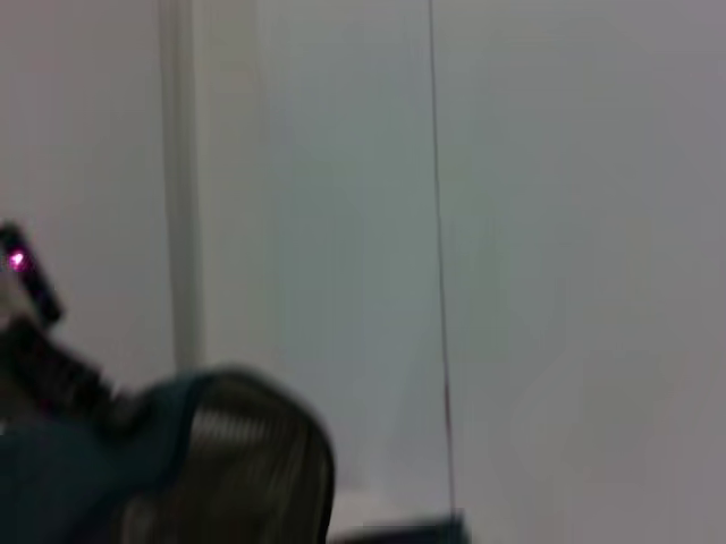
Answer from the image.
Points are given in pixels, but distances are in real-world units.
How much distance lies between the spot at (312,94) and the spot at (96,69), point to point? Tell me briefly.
Estimated: 604 millimetres.
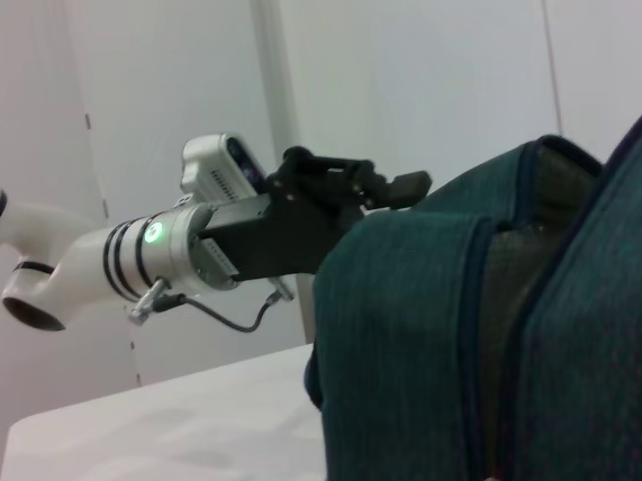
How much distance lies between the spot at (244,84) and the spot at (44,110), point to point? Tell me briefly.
Estimated: 422 millimetres.
